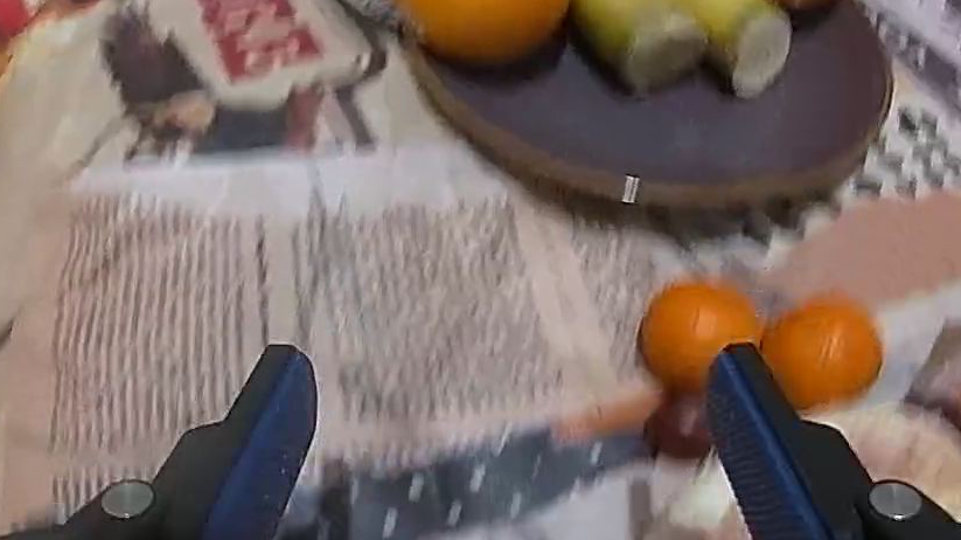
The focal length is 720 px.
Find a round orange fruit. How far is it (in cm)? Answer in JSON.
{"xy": [697, 318], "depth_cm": 18.9}
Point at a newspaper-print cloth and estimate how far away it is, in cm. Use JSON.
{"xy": [48, 292], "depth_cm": 18.5}
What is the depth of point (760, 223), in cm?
23.6
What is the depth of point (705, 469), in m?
0.168
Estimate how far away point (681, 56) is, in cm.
25.5
